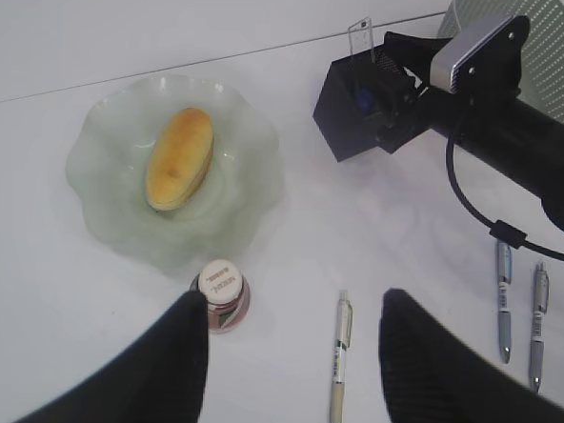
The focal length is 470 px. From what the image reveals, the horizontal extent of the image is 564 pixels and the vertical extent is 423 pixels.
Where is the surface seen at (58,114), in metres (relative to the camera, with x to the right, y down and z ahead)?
(-0.256, -0.111, 0.542)

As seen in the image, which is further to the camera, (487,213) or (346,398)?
(487,213)

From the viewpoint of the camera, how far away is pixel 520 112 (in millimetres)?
357

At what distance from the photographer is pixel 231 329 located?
0.465 m

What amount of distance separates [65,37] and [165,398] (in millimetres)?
600

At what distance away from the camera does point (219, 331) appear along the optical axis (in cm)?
47.4

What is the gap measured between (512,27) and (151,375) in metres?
0.355

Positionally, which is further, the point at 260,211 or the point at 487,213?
the point at 487,213

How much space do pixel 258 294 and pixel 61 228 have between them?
0.221m

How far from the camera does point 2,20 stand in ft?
1.873

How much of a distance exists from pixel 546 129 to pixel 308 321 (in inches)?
11.53

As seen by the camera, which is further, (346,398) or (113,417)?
(346,398)

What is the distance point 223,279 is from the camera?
0.343 meters

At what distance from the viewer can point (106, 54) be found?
57.5cm

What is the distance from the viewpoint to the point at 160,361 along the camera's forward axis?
8.5cm

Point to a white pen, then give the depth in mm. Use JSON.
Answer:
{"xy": [340, 364], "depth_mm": 489}

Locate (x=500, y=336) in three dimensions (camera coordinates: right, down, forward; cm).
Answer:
(24.2, 13.9, 52.5)

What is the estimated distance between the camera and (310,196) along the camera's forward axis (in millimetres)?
551
